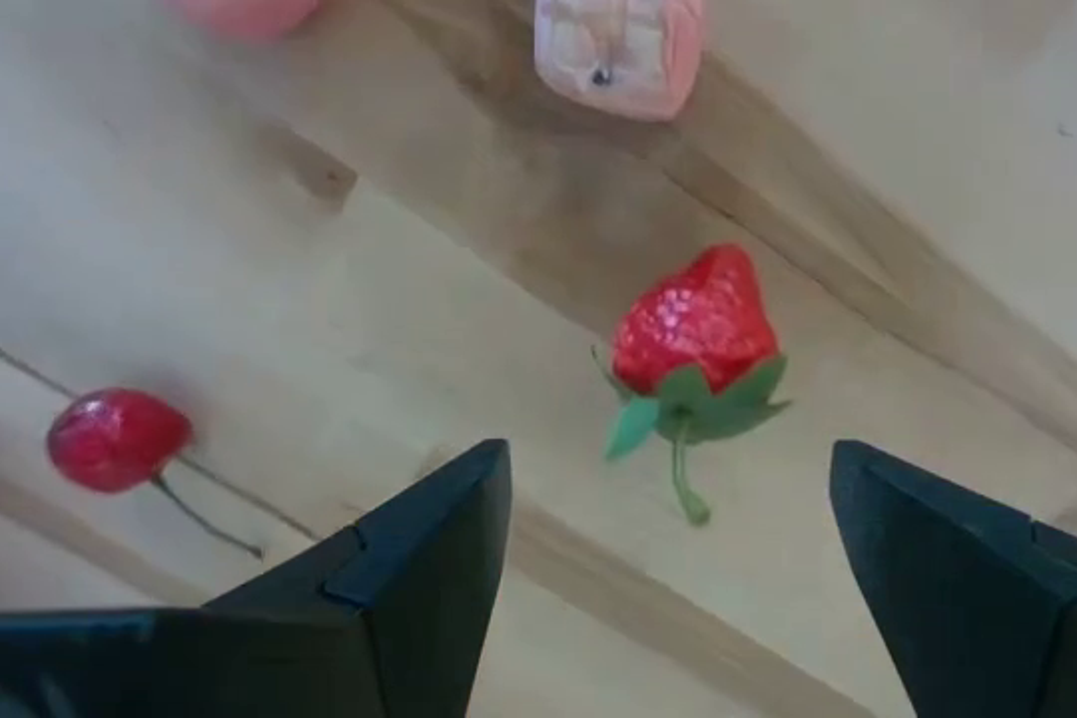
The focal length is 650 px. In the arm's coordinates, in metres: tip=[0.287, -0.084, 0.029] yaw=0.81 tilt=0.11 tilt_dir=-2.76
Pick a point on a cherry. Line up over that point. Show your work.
Cherry: pixel (114, 439)
Going straight down, the gripper lands at: (691, 439)
Offset right in the picture ≈ -0.120 m
Offset up in the picture ≈ -0.008 m
Picture right, in the arm's axes = (cos(yaw), sin(yaw)) = (cos(0.81), sin(0.81)) = (0.689, 0.724)
Picture up, in the arm's axes = (-sin(yaw), cos(yaw)) = (-0.724, 0.689)
Move = offset right × picture right + offset up × picture up = -0.120 × (0.689, 0.724) + (-0.008) × (-0.724, 0.689) = (-0.077, -0.092) m
Goal = tip + move = (0.287, -0.084) + (-0.077, -0.092) = (0.210, -0.176) m
Distance to move = √((-0.077)² + (-0.092)²) = 0.120 m
Lined up before the move (within 0.02 m)? 0.120 ≥ 0.02, so no
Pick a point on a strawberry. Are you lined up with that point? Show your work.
Strawberry: pixel (689, 342)
Going straight down, the gripper lands at: (691, 439)
Offset right in the picture ≈ -0.001 m
Offset up in the picture ≈ 0.018 m
Picture right, in the arm's axes = (cos(yaw), sin(yaw)) = (cos(0.81), sin(0.81)) = (0.689, 0.724)
Picture up, in the arm's axes = (-sin(yaw), cos(yaw)) = (-0.724, 0.689)
Move = offset right × picture right + offset up × picture up = -0.001 × (0.689, 0.724) + 0.018 × (-0.724, 0.689) = (-0.014, 0.012) m
Goal = tip + move = (0.287, -0.084) + (-0.014, 0.012) = (0.273, -0.072) m
Distance to move = √((-0.014)² + 0.012²) = 0.018 m
Lined up (within 0.02 m)? 0.018 < 0.02, so yes
